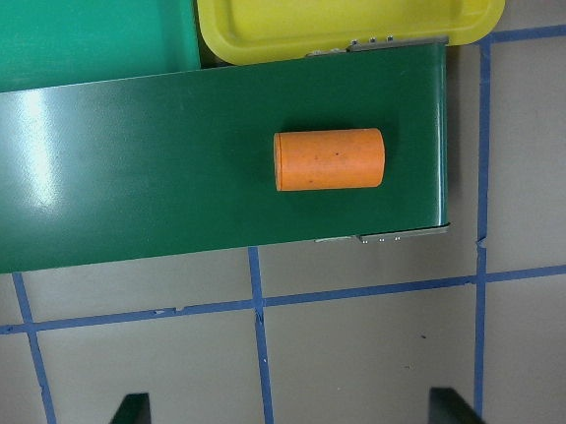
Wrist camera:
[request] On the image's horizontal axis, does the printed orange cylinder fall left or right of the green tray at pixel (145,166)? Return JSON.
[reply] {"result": "right"}
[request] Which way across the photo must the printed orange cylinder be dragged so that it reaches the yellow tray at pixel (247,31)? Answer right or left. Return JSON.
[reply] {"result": "left"}
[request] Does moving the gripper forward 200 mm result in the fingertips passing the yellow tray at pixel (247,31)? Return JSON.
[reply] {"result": false}
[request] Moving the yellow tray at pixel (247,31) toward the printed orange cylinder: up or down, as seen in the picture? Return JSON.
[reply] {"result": "down"}
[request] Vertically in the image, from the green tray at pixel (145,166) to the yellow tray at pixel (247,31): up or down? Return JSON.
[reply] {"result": "up"}
